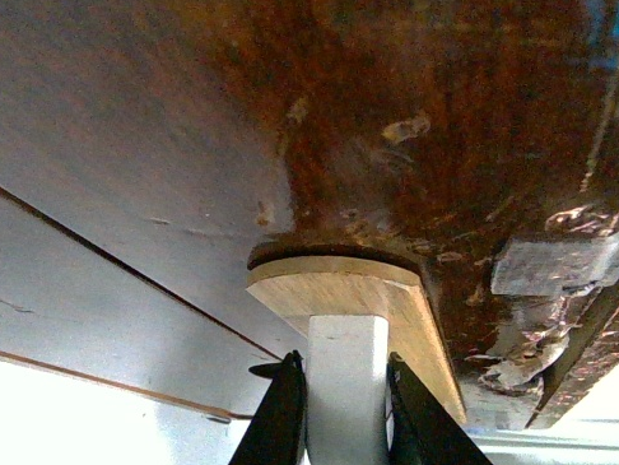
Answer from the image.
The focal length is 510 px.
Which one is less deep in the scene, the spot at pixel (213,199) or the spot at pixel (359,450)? spot at pixel (213,199)
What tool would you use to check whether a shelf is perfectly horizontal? A spirit level
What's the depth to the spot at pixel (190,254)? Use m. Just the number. 0.082
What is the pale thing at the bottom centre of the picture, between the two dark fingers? A white block-like handle
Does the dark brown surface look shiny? Yes, it has a glossy look with light reflecting off it.
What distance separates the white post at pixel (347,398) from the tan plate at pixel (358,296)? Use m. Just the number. 0.020
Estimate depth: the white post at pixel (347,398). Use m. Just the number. 0.087
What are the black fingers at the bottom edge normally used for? They are used for gripping and holding objects.
